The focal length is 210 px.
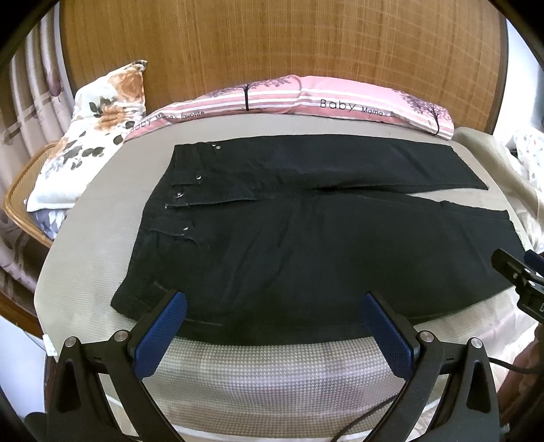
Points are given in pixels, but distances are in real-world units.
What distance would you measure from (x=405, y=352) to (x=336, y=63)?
0.743m

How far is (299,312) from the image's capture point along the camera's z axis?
7.49 inches

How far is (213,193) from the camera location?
290mm

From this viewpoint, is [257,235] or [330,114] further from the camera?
[330,114]

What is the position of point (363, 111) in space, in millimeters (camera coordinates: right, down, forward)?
(240, -311, 451)

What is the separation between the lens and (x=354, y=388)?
141mm

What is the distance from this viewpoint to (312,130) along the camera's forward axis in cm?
43.4

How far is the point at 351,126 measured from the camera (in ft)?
1.491

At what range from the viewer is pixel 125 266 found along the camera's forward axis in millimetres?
234

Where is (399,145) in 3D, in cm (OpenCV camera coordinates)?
(30.2, -20.0, 40.3)

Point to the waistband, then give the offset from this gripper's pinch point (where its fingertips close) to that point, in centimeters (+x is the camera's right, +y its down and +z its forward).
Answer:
[180, 201], offset (-13.4, -7.6, 15.2)

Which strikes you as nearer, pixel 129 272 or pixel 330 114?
pixel 129 272

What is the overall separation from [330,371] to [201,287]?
0.151 meters

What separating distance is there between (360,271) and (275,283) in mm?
96

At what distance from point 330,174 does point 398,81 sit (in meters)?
0.587

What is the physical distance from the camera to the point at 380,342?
0.079 m

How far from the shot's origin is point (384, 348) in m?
0.075

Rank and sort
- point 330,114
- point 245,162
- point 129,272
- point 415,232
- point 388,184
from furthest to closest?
point 330,114
point 245,162
point 388,184
point 415,232
point 129,272

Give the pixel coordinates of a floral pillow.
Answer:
(88, 136)

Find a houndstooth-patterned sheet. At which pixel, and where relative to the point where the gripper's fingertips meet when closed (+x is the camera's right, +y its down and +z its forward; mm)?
[272,367], offset (0, 86, 25)
